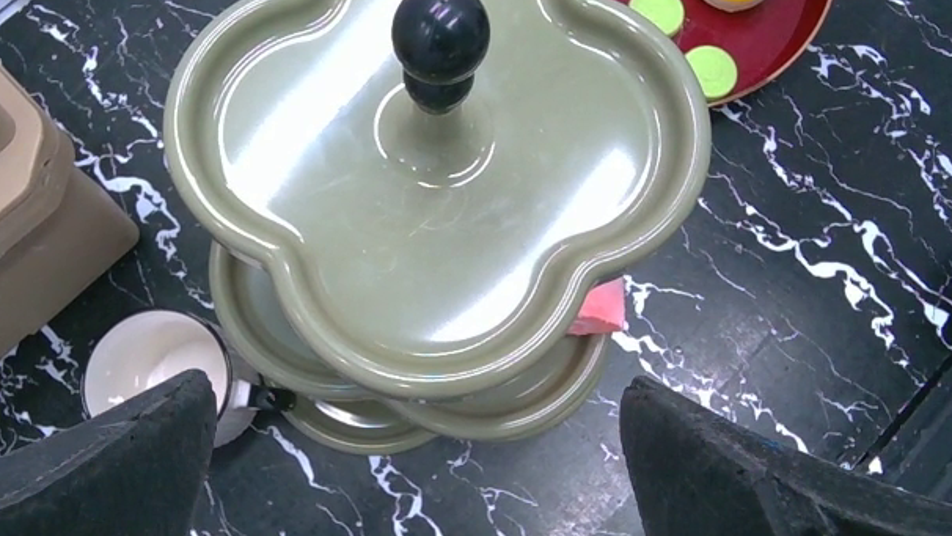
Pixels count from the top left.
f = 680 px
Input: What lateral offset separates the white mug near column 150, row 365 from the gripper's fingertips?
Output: Left by 159 millimetres
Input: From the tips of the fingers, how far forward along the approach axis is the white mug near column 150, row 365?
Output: 142 millimetres
